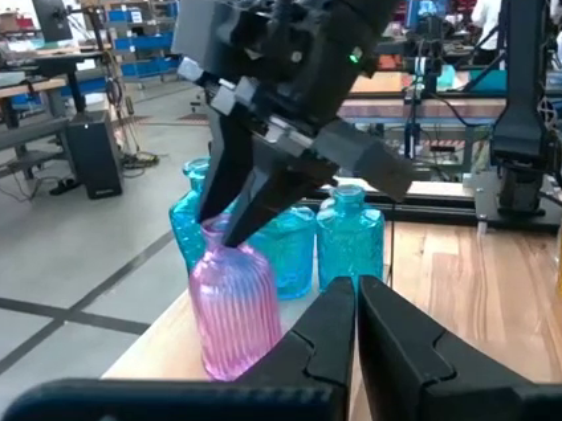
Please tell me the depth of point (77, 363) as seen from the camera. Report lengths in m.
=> Approximately 1.73 m.
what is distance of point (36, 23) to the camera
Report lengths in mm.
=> Approximately 4511 mm.
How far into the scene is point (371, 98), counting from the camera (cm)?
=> Approximately 174 cm.
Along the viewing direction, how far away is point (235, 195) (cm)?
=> Approximately 30 cm.
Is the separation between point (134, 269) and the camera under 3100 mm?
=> Yes.
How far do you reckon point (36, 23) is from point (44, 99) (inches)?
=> Approximately 49 in.
